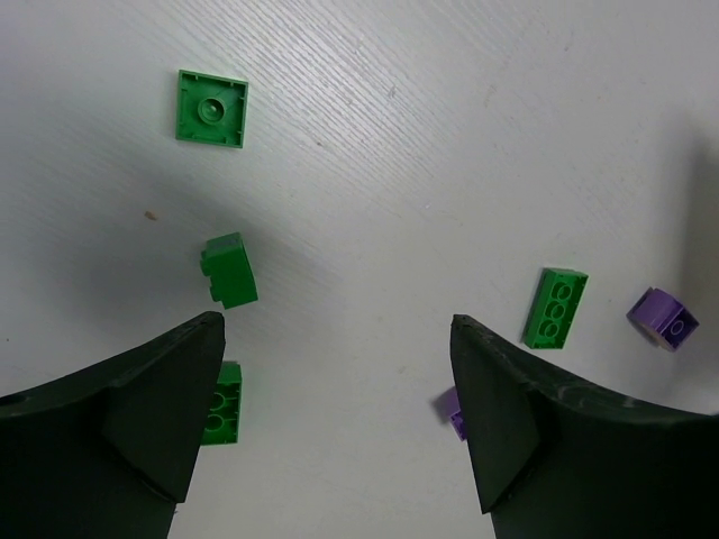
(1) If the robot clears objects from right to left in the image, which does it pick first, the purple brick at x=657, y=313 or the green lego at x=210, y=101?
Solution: the purple brick
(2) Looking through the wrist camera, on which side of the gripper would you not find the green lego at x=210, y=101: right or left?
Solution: right
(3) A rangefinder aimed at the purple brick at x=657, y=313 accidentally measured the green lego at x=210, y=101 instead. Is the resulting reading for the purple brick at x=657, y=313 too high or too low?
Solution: too low
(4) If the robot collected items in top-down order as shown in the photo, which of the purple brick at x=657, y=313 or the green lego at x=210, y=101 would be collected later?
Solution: the purple brick
